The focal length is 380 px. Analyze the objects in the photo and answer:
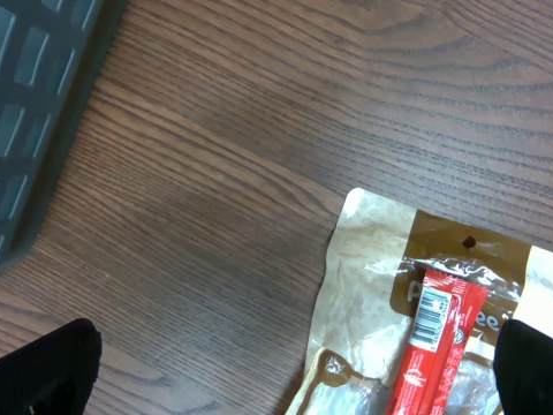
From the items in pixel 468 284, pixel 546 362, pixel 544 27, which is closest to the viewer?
pixel 546 362

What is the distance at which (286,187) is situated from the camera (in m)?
0.240

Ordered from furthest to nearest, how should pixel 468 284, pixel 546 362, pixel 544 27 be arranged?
pixel 544 27 > pixel 468 284 > pixel 546 362

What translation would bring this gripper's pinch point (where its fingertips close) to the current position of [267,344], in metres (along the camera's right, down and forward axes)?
(-0.009, 0.056, 0.152)

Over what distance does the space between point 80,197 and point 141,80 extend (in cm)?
8.8

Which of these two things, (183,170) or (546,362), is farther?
(183,170)

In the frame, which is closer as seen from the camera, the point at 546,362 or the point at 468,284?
the point at 546,362

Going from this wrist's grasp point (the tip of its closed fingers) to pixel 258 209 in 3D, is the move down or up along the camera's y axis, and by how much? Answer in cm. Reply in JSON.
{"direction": "up", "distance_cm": 3.3}

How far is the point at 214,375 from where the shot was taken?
0.252 m

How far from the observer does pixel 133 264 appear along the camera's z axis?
10.00 inches

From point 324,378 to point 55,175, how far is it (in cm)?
22.0

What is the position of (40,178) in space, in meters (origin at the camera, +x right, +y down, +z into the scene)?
(-0.141, -0.018, 0.229)

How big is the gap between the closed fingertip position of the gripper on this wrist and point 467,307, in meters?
0.143

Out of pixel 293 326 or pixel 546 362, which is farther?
pixel 293 326

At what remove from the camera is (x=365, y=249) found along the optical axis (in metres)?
0.233

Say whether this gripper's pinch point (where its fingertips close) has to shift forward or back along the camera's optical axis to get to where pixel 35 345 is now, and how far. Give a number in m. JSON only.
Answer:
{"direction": "back", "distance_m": 0.019}

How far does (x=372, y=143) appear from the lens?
0.232 metres

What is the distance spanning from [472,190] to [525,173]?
0.034m

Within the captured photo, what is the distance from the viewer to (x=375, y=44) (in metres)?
0.229

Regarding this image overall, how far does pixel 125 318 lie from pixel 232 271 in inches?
3.22

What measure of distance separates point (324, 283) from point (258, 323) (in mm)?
51

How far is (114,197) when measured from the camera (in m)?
0.252

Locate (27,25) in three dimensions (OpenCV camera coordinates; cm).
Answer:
(-10.6, -7.7, 16.3)

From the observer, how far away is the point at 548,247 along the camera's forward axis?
22.5cm

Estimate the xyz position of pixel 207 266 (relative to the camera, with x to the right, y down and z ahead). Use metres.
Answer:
(-0.045, 0.039, 0.248)

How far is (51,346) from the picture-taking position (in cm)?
7.7

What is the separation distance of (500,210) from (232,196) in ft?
0.556
